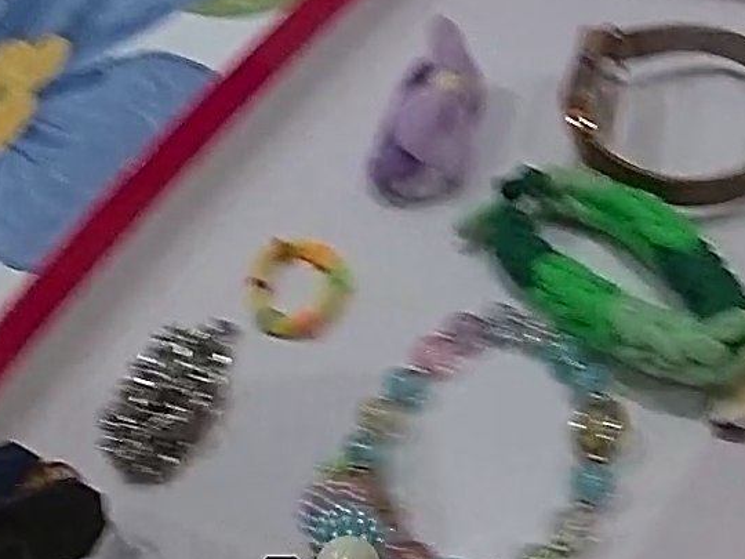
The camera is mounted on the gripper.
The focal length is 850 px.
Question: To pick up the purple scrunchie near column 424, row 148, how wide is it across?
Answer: In reality, the purple scrunchie near column 424, row 148 is 24 mm wide.

